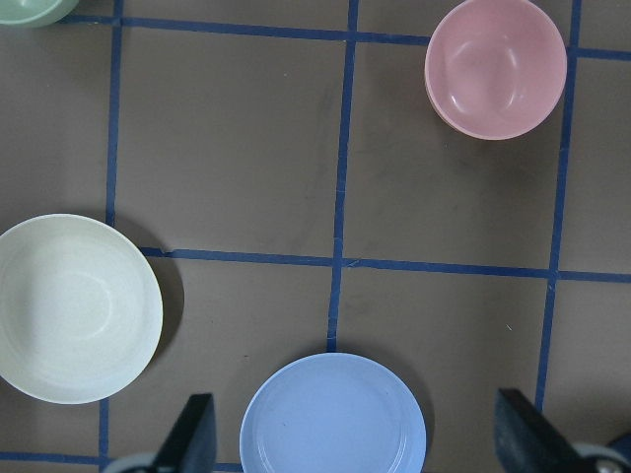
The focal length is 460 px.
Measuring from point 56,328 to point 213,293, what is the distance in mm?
173

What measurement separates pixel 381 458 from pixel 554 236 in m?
0.31

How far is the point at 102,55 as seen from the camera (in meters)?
0.48

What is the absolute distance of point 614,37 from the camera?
489 mm

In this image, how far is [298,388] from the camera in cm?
50.4

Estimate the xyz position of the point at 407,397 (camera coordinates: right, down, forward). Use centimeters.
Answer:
(9.7, 17.4, 49.6)

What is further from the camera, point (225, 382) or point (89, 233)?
point (225, 382)

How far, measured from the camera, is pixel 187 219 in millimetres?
494

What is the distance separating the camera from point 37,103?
18.99 inches

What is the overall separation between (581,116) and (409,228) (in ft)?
0.72

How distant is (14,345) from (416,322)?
435 millimetres

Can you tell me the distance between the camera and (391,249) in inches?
19.72

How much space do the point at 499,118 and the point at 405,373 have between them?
29.3 centimetres

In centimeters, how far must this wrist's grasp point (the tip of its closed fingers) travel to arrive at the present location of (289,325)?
35.0

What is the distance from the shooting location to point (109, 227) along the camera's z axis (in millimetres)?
467

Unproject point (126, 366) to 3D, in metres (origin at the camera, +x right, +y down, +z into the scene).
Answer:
(-0.204, 0.139, 0.490)

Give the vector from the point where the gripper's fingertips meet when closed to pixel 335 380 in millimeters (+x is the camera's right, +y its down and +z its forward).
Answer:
(8, 102, 345)

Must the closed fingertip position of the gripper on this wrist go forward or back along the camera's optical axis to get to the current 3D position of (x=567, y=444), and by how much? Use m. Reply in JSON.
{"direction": "back", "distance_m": 0.048}

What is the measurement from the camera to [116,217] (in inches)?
19.39

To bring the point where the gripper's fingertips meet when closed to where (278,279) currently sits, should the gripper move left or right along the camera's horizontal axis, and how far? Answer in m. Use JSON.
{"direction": "left", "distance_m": 0.054}

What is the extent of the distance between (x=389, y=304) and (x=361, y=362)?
0.07m

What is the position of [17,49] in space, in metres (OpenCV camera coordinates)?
(-0.315, -0.196, 0.478)

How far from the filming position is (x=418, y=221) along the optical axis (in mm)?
499
